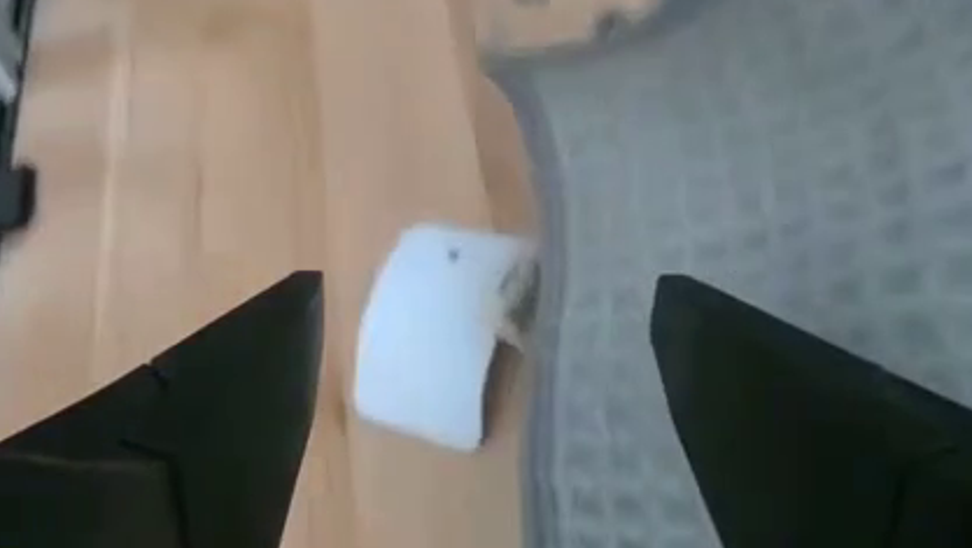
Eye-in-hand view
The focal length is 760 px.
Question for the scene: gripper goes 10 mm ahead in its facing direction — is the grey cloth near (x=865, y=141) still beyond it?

Yep.

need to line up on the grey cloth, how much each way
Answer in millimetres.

64 mm right; 15 mm up.

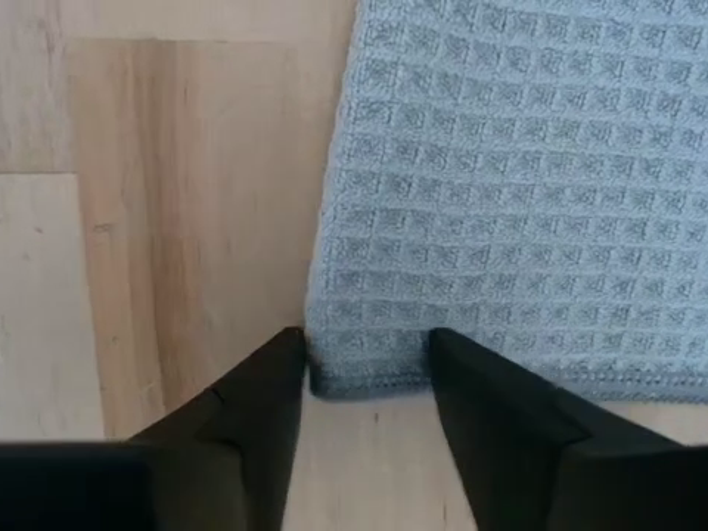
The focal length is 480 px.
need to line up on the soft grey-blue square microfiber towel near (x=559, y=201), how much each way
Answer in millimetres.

40 mm right; 34 mm up.

